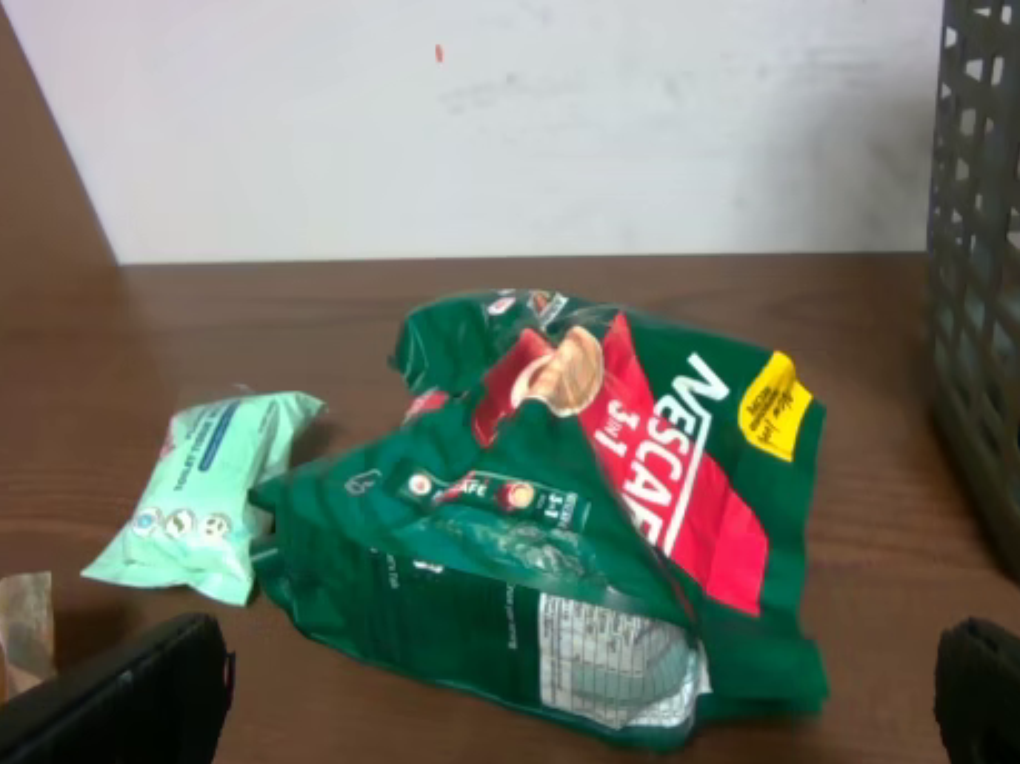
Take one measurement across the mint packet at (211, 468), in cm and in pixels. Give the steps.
True size ≈ 9.7 cm
Edges: (165, 584), (239, 399)
Apparent size = sqrt((239 - 165)^2 + (584 - 399)^2) = 199 px
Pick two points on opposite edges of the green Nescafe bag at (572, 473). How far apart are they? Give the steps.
True size ≈ 17.7 cm
Edges: (506, 704), (620, 310)
Apparent size = sqrt((620 - 506)^2 + (704 - 310)^2) = 410 px
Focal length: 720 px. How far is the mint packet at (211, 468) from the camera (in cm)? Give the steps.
Distance from the camera = focal length * true size / apparent size = 720 * 9.7 / 199 = 35.1 cm
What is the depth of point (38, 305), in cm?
61.1
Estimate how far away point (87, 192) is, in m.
0.647
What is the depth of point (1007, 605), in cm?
29.5
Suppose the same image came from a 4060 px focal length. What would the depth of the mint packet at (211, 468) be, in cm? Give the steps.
Distance from the camera = focal length * true size / apparent size = 4060 * 9.7 / 199 = 197.9 cm
